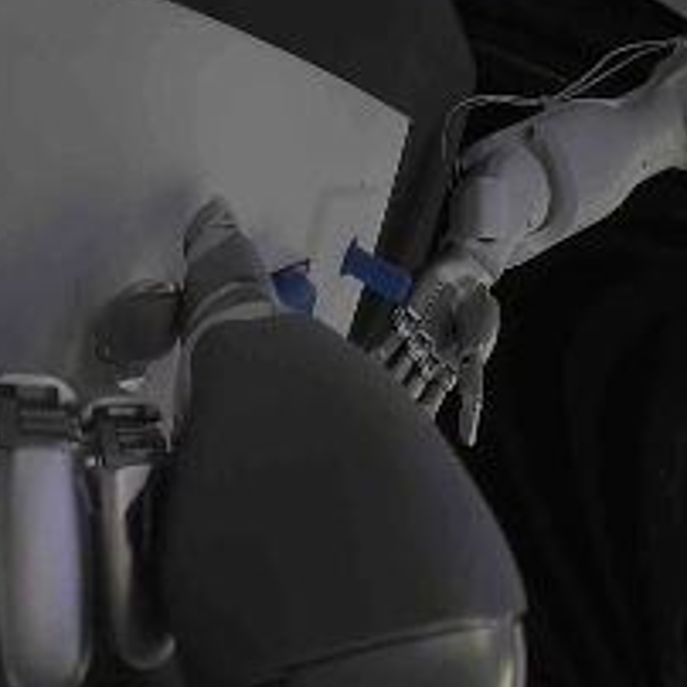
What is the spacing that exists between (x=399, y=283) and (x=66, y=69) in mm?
225

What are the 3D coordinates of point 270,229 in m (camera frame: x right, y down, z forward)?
(-0.033, -0.043, 0.211)

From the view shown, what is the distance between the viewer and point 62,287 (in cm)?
10.8

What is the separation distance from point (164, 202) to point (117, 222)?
2.1cm

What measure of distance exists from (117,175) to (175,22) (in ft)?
0.136

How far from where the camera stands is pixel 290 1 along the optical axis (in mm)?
168

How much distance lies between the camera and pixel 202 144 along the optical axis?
0.145 meters

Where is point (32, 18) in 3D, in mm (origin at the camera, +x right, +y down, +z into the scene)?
(-64, -60, 74)

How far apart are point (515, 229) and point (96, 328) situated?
0.432 metres

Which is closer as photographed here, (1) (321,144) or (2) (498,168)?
(1) (321,144)

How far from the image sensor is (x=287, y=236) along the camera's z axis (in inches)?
9.04

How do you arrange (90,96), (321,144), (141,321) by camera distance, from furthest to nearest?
(321,144) > (141,321) > (90,96)

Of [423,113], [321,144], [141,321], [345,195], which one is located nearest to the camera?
[141,321]

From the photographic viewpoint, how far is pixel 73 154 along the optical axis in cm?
9.7

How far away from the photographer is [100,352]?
4.85 inches

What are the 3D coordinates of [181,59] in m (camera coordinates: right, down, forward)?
(-0.045, -0.070, 0.123)

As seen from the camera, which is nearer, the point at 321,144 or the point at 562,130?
the point at 321,144

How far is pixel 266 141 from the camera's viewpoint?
0.183 m

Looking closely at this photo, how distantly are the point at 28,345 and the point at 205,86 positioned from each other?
0.288ft

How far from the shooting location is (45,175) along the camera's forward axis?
0.091 m

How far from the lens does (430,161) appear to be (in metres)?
0.530

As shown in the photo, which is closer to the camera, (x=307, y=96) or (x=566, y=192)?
(x=307, y=96)
